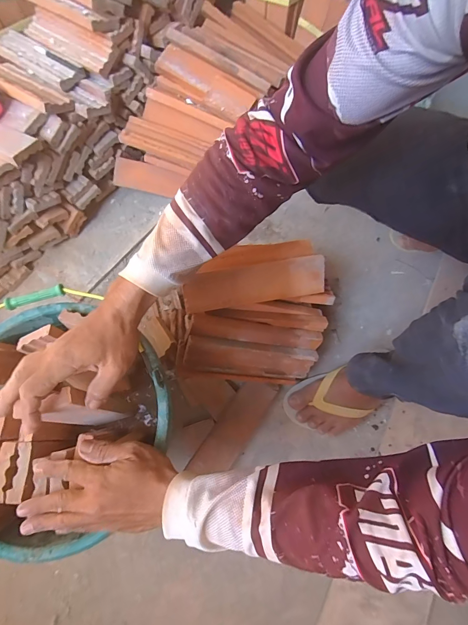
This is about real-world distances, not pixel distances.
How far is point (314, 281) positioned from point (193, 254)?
9.49 inches

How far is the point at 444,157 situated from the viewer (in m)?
0.46

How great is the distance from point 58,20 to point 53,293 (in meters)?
0.60

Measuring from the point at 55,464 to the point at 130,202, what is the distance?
601 millimetres

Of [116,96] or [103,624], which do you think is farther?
[116,96]

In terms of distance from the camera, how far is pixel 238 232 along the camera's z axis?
36.6cm

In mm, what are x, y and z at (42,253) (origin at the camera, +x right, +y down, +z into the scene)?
(-433, -133, 705)

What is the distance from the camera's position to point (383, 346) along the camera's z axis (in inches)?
25.39

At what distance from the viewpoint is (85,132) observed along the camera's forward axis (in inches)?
24.90

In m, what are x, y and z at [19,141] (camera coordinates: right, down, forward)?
(-0.377, -0.301, 0.548)

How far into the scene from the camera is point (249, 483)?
0.31 m

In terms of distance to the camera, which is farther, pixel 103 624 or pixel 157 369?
pixel 103 624

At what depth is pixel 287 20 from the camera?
0.74 m

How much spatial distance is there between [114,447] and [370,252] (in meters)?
0.65

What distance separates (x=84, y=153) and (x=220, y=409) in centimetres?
60.3

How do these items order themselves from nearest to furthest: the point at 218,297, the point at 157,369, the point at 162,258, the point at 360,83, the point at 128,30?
1. the point at 360,83
2. the point at 162,258
3. the point at 157,369
4. the point at 218,297
5. the point at 128,30

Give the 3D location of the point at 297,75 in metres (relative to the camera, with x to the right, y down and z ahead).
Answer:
(0.057, -0.212, 0.278)

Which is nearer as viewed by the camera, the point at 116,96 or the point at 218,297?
the point at 218,297

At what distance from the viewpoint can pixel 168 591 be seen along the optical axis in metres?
0.52

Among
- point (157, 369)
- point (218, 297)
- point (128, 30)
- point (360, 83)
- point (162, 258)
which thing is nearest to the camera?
point (360, 83)

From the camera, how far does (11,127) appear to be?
56.8 centimetres

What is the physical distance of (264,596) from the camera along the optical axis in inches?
20.59

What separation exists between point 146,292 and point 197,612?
0.54 metres
